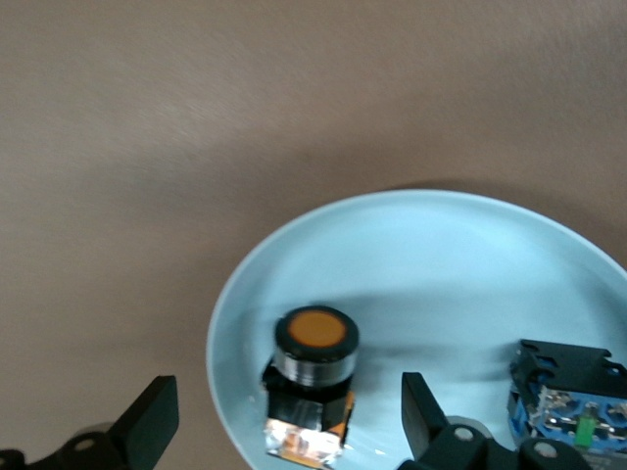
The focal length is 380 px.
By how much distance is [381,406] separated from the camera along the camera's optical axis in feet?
0.588

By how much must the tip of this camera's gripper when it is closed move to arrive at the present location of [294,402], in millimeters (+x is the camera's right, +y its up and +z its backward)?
(1, -5, 9)

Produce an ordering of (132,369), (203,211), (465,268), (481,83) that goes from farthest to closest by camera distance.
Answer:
(132,369) → (203,211) → (465,268) → (481,83)

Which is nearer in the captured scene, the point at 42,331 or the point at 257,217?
the point at 257,217

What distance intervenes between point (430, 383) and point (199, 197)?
0.132 metres

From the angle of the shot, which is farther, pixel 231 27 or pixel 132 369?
pixel 132 369

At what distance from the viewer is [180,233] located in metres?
0.176

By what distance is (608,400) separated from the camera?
12.7cm

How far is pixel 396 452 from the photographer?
18.5cm

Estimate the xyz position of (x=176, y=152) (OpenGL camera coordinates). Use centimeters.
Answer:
(-6.0, 3.7, -16.3)

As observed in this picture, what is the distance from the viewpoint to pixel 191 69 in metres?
0.149

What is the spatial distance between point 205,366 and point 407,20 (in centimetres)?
18.3

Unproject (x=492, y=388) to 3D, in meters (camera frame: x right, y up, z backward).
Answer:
(0.075, -0.064, -0.162)

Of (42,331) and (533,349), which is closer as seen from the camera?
(533,349)

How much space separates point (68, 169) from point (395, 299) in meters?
0.164

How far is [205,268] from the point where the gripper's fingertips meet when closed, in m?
0.066

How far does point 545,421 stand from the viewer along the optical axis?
13.4 centimetres

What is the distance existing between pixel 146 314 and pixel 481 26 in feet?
0.639

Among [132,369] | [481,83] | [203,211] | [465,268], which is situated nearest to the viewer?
[481,83]

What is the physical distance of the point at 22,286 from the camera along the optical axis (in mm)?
214

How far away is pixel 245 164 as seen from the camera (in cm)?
15.7

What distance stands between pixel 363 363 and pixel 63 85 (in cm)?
18.3

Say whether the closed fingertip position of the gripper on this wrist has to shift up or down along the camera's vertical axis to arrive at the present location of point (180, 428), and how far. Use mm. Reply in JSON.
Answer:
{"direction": "down", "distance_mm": 50}

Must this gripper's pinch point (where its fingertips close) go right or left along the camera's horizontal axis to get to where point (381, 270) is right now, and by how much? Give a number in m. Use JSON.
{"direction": "right", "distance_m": 0.037}

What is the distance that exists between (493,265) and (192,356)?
0.154m

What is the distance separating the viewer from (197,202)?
16.8 centimetres

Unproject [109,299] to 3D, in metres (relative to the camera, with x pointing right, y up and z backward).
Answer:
(-0.111, -0.032, -0.201)
